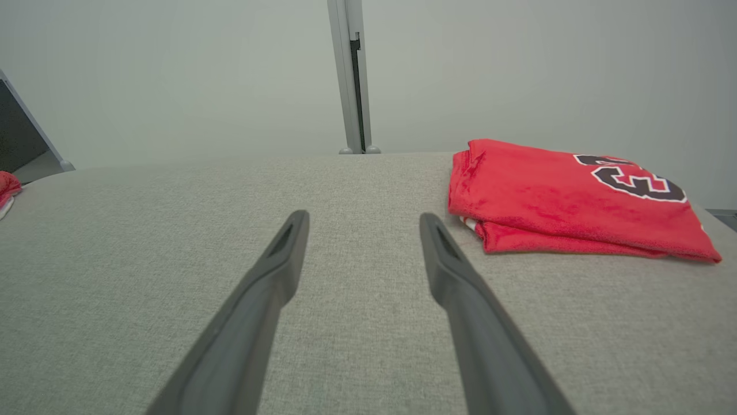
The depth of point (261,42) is 60.0 centimetres.
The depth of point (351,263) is 23.8 centimetres.
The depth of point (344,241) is 26.0 centimetres.
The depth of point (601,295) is 19.8 centimetres.
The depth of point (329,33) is 57.6 centimetres.
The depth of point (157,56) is 64.3 centimetres.
